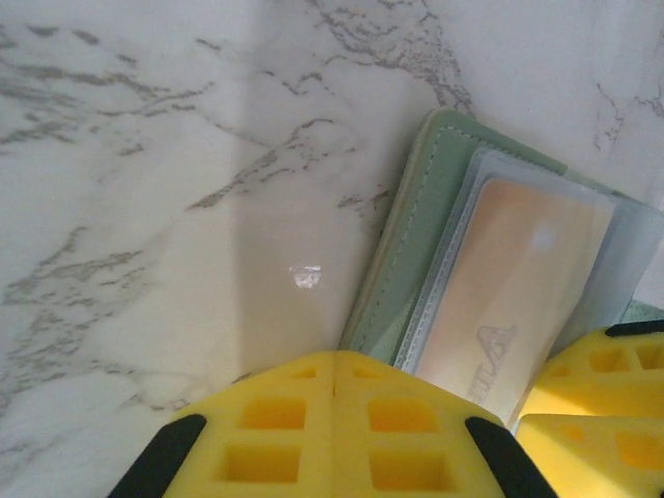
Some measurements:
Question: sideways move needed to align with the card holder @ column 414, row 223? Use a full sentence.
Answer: In the left-right direction, the card holder @ column 414, row 223 is displaced from the claw by 1.6 cm right.

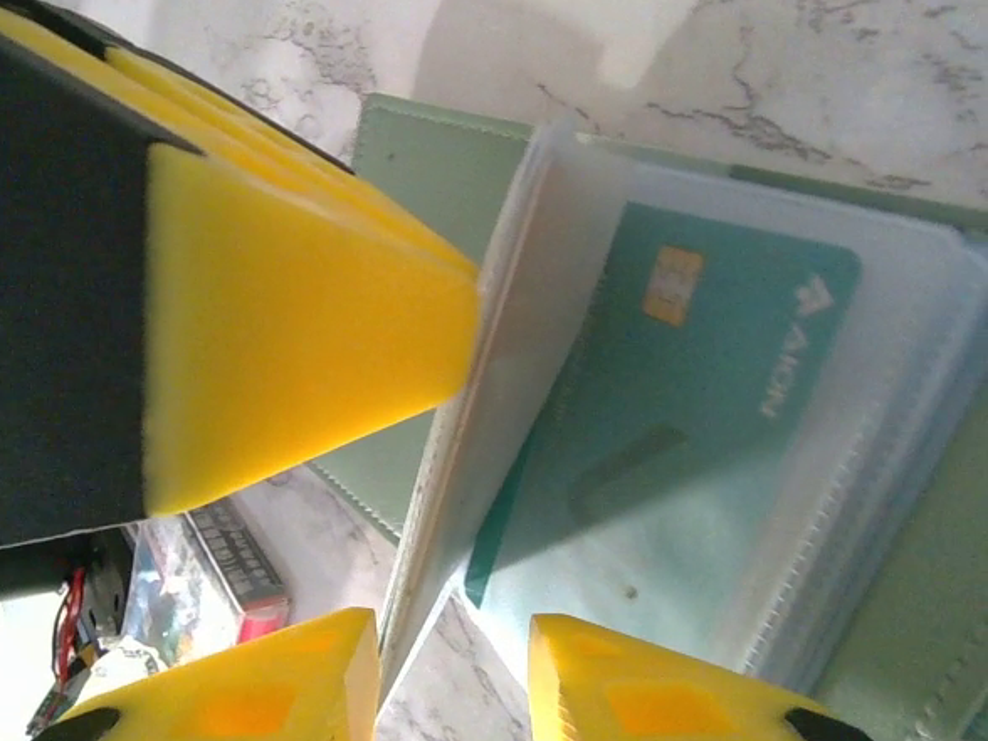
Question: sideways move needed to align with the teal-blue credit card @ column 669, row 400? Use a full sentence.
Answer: In the left-right direction, the teal-blue credit card @ column 669, row 400 is displaced from the claw by 3.3 cm right.

